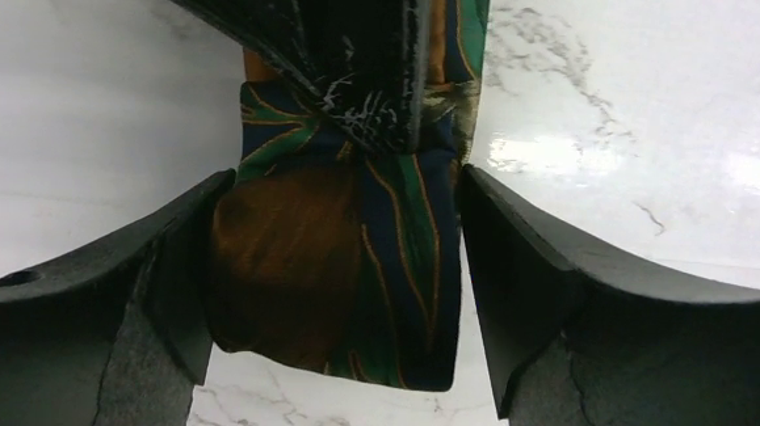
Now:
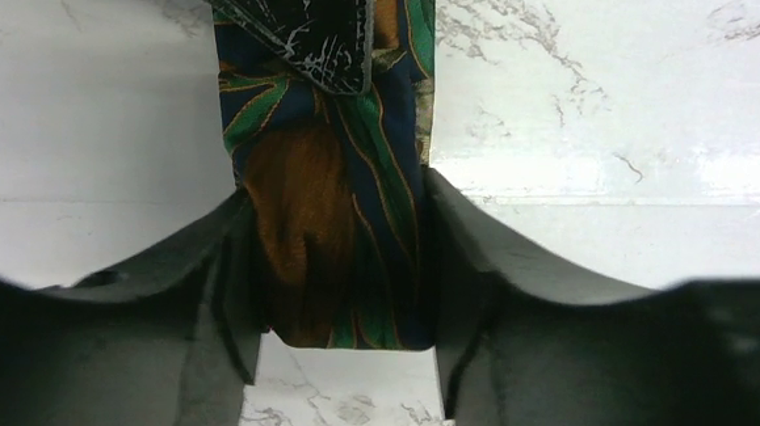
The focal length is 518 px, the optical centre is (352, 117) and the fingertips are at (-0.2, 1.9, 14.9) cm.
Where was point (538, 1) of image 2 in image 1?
[571, 31]
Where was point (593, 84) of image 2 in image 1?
[622, 127]
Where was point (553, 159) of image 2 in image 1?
[567, 202]
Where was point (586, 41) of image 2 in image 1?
[620, 79]
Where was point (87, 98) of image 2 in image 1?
[71, 93]
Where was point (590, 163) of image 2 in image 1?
[607, 210]
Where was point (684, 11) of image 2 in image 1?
[737, 55]
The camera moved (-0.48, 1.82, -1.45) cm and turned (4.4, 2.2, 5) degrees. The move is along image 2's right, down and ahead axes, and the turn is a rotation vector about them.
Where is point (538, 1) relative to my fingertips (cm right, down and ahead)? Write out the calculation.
Match in image 1: (571, 31)
Lens distortion: small
Corrected for the turn = (571, 31) rotated by (-4.4, -2.2, -5) degrees = (539, 55)
Shift in y = 55 - 1 = 54 px
Pixels from centre = 55 - 117 = -62 px
Depth = (focal length * move down - pixels from centre * move ahead) / shift = (518 * 1.82 - (-62) * (-1.45)) / 54 = (942.76 - 89.9) / 54 = 852.86 / 54 = 15.8 cm
Right of the camera = (x - centre x) * depth / focal length = (538 - 352) * 15.8 / 518 = 5.7 cm
Down from the camera = (y - centre y) * depth / focal length = (1 - 117) * 15.8 / 518 = -3.5 cm
Offset = (right, down, depth) - fingertips = (5.7, -3.5, 15.8) - (-0.2, 1.9, 14.9) = (5.9, -5.4, 0.9) cm
Between the fingers? no
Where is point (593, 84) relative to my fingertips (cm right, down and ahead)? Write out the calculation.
Match in image 1: (622, 127)
Lens distortion: small
Corrected for the turn = (622, 127) rotated by (-4.4, -2.2, -5) degrees = (599, 144)
Shift in y = 144 - 84 = 60 px
Pixels from centre = 144 - 117 = 27 px
Depth = (focal length * move down - pixels from centre * move ahead) / shift = (518 * 1.82 - 27 * (-1.45)) / 60 = (942.76 - (-39.15)) / 60 = 981.91 / 60 = 16.4 cm
Right of the camera = (x - centre x) * depth / focal length = (593 - 352) * 16.4 / 518 = 7.6 cm
Down from the camera = (y - centre y) * depth / focal length = (84 - 117) * 16.4 / 518 = -1.0 cm
Offset = (right, down, depth) - fingertips = (7.6, -1.0, 16.4) - (-0.2, 1.9, 14.9) = (7.8, -2.9, 1.5) cm
Between the fingers? no
